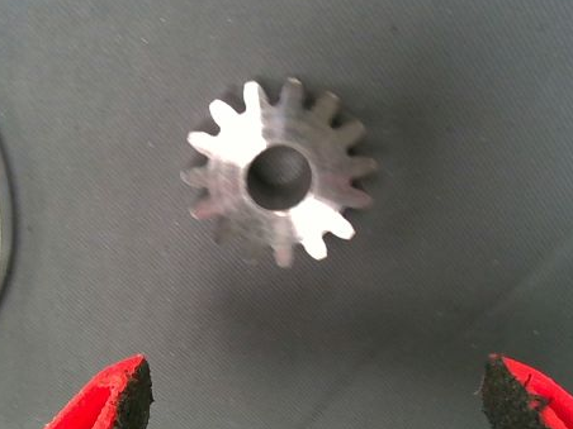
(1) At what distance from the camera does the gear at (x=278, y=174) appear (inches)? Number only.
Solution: 5.1
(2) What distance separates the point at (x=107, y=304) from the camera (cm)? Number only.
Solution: 13.9
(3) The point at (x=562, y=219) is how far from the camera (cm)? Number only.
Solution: 13.8
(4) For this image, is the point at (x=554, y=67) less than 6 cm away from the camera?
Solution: no
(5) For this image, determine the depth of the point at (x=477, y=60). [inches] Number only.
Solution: 4.9
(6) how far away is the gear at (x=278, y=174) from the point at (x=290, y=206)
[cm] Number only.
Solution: 2.2
